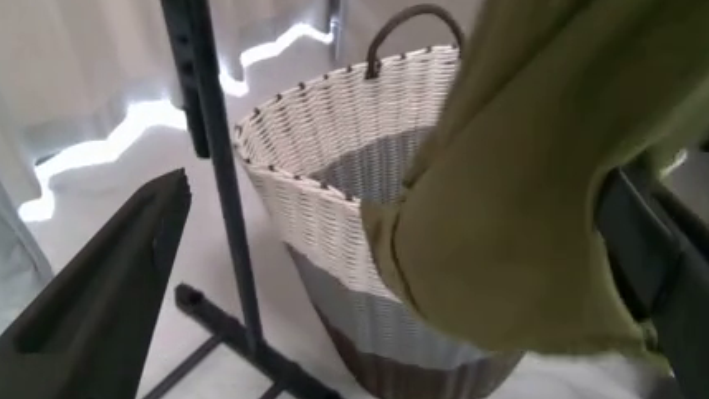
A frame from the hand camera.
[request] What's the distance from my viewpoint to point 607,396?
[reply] Estimated at 84.6 centimetres.
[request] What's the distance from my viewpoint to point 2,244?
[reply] Estimated at 26.0 centimetres.
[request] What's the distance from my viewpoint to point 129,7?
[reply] Estimated at 113.7 centimetres.
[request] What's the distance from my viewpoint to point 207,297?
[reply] Estimated at 94.7 centimetres.
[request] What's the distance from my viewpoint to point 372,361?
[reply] Estimated at 73.3 centimetres.
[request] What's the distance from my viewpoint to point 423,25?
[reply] Estimated at 131.1 centimetres.
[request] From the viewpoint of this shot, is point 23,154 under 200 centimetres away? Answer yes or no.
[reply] yes
